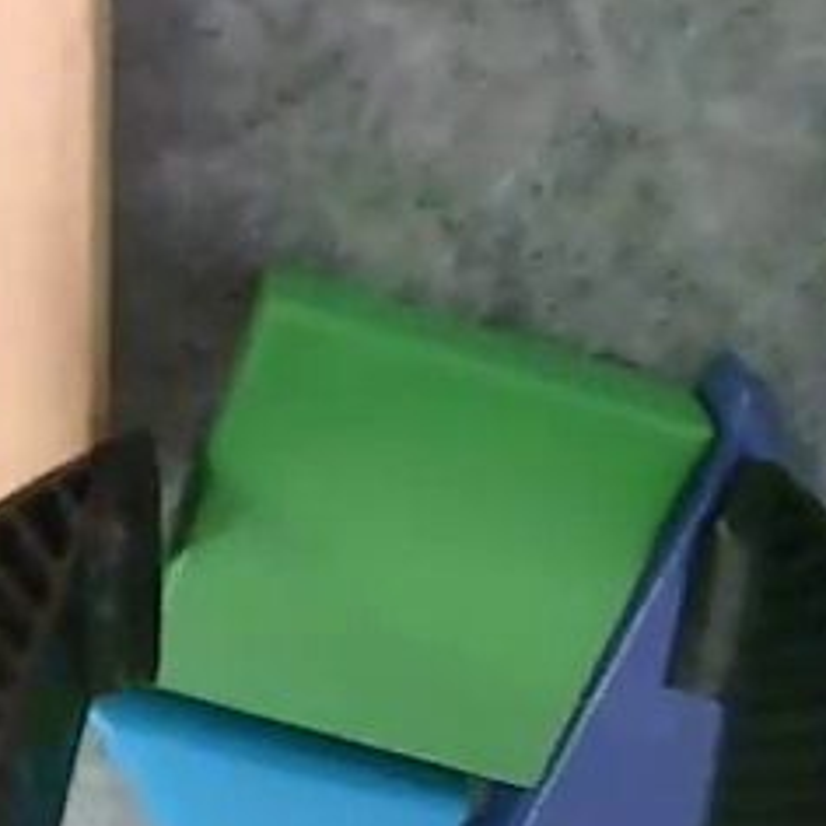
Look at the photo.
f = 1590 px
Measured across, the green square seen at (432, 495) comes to 37 mm.
